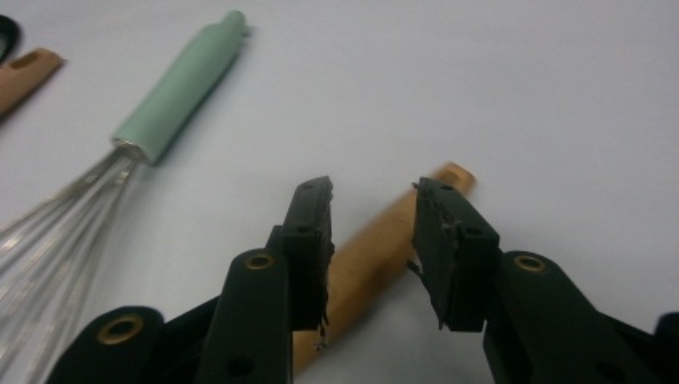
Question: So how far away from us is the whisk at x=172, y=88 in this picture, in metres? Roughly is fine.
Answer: 0.19 metres.

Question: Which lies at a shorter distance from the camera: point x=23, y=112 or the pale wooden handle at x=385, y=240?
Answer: The pale wooden handle at x=385, y=240.

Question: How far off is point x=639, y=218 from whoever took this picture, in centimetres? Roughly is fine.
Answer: 14 centimetres.

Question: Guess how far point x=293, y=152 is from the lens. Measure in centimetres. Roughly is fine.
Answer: 18 centimetres.

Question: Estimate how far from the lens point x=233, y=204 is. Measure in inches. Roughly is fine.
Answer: 7 inches.

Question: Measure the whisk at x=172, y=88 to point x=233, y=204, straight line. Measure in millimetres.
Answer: 78 millimetres.

